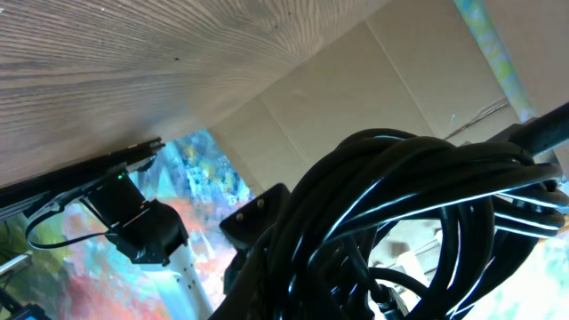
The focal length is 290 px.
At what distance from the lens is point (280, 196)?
241mm

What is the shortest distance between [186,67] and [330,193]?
0.265m

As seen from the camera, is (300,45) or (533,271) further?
(533,271)

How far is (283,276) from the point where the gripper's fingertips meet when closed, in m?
0.015

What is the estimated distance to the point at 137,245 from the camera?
1.321ft

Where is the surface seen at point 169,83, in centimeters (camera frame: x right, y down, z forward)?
(-12.5, -8.3, 31.0)

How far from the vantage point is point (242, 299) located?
0.201ft

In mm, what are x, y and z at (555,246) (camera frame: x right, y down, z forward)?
(844, 270, 897)

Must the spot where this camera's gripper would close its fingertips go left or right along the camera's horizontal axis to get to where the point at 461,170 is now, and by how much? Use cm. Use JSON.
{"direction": "right", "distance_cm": 5.5}

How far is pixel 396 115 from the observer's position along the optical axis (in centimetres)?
88.2

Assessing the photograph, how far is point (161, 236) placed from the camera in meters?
0.416

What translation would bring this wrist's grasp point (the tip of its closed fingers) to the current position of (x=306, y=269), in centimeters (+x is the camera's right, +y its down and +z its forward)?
(0.6, -0.5, -1.9)

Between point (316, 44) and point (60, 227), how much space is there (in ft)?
4.082

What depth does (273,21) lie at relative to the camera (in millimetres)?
340

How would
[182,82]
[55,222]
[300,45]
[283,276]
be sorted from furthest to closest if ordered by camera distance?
1. [55,222]
2. [300,45]
3. [182,82]
4. [283,276]

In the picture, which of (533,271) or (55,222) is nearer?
(533,271)

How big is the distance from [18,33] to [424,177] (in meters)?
0.179

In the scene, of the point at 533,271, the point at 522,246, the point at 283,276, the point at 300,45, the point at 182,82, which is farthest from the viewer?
the point at 533,271

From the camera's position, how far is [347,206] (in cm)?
8.3

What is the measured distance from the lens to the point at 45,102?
7.67 inches

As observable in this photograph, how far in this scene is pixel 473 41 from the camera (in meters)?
0.803

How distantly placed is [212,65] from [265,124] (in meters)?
0.609

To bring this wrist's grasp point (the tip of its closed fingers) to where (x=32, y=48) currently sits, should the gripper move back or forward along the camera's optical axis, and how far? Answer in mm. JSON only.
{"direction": "forward", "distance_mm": 48}

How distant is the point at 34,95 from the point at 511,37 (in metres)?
0.967

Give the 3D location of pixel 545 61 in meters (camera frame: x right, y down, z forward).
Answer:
(0.616, -0.234, 0.679)

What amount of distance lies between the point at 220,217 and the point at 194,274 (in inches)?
24.93

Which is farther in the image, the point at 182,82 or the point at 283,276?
the point at 182,82
